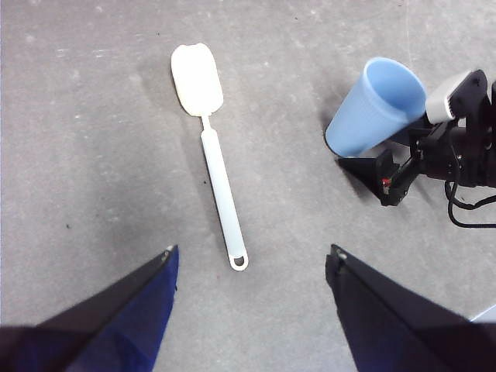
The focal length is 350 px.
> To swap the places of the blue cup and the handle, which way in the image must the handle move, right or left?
right
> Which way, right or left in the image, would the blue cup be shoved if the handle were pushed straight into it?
right
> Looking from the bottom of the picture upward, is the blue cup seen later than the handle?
yes
